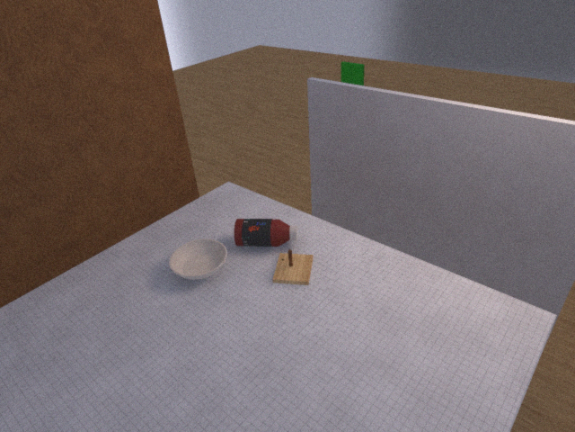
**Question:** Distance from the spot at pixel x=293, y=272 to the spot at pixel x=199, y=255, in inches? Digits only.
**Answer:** 7

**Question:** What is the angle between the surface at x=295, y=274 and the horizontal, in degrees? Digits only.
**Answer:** 0

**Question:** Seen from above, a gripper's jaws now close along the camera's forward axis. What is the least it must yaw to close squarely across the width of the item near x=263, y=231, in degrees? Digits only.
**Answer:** 6

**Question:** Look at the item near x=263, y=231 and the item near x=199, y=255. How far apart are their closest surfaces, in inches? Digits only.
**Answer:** 1

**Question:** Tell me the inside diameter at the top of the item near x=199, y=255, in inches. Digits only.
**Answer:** 4

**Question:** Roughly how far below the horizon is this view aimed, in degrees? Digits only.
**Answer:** 34

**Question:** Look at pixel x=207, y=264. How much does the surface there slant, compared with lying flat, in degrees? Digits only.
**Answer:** 0

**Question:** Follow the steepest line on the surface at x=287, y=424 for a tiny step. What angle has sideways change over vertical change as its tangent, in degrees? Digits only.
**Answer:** 90

